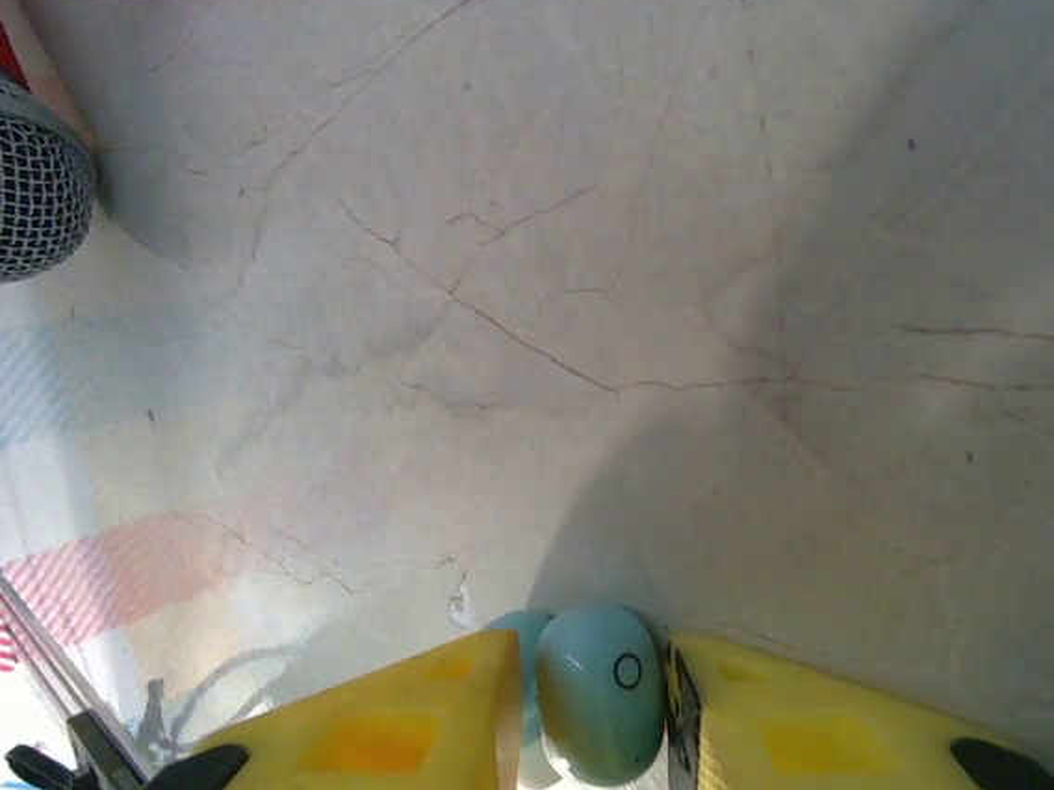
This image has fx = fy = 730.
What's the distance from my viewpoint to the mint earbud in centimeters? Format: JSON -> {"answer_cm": 8.5}
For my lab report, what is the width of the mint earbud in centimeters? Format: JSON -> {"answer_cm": 1.5}
